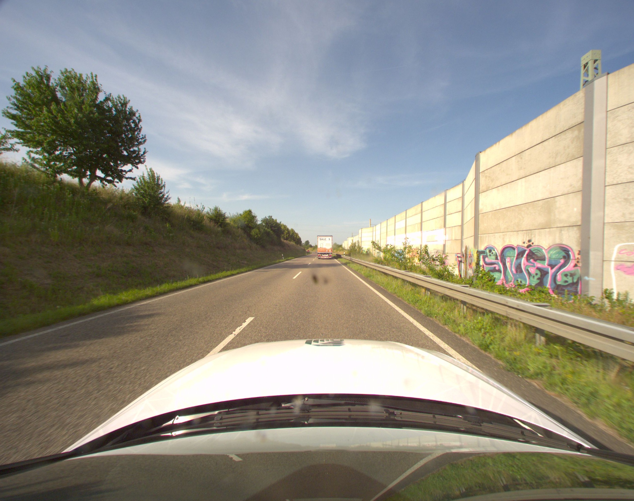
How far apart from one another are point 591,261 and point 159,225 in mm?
24597

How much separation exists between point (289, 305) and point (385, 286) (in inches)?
169

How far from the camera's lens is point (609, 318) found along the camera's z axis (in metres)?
4.17

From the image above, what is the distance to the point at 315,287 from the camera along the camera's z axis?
31.9 feet

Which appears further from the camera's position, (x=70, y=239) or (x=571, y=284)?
(x=70, y=239)

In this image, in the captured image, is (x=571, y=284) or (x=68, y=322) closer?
(x=68, y=322)

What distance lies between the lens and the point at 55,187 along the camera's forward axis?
13.2m

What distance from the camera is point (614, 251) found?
20.6 ft

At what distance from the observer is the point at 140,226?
54.4 ft

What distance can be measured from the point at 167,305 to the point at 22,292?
15.1ft

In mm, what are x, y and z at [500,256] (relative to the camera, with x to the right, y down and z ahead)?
(7701, 320, 10217)

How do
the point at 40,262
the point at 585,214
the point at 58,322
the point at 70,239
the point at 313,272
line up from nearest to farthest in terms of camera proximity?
1. the point at 58,322
2. the point at 585,214
3. the point at 40,262
4. the point at 70,239
5. the point at 313,272

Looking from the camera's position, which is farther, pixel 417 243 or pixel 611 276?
pixel 417 243

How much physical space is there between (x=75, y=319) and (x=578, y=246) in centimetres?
1336

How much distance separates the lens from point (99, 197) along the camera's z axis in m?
16.4

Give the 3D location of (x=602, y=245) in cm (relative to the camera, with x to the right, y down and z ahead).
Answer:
(767, -11, 648)

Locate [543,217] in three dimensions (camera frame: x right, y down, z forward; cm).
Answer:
(765, -109, 818)

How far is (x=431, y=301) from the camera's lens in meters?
6.44

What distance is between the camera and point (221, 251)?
81.0 ft

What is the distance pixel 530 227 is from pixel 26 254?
1818cm

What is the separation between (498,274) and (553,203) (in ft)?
11.9

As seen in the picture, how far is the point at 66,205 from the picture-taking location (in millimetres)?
12792

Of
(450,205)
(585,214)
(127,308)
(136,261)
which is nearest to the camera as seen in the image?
(127,308)
